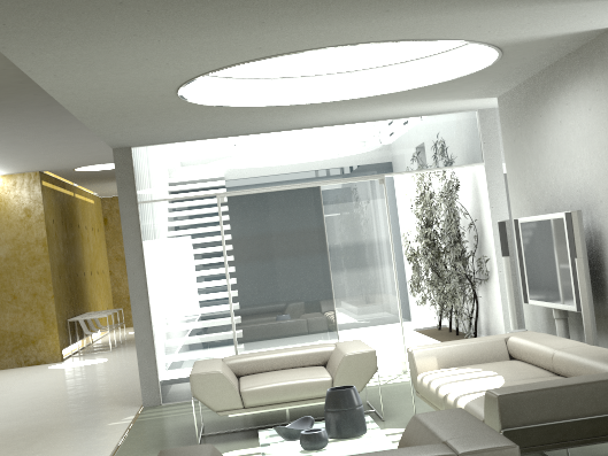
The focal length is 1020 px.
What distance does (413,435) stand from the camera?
470cm

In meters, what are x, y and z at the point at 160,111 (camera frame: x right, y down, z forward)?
(-1.19, -0.96, 8.51)

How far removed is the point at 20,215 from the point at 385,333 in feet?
29.6

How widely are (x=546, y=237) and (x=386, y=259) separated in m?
2.75

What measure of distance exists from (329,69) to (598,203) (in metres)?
2.69

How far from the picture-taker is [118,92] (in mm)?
7351

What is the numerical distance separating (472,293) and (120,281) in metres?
15.2

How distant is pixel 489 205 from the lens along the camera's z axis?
10.9m

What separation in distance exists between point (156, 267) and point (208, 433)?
2.69 metres

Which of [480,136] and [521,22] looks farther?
[480,136]

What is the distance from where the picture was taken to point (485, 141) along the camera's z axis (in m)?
10.9

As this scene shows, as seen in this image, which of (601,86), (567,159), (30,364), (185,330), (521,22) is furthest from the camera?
(30,364)

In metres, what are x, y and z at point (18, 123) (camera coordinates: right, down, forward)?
(-3.35, -1.23, 12.17)

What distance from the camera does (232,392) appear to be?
26.1 feet

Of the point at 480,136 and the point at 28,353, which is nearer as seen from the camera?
the point at 480,136

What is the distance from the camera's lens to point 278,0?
519 cm

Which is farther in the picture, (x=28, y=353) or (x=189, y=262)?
(x=28, y=353)

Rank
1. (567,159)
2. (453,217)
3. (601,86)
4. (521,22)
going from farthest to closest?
(453,217), (567,159), (601,86), (521,22)

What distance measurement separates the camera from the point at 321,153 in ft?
35.5

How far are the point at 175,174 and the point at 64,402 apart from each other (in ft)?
10.4

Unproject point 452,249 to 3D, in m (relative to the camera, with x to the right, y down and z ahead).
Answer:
(1.66, 0.24, 11.31)

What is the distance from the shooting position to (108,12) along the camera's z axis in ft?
16.5

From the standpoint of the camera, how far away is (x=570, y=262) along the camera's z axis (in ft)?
25.5
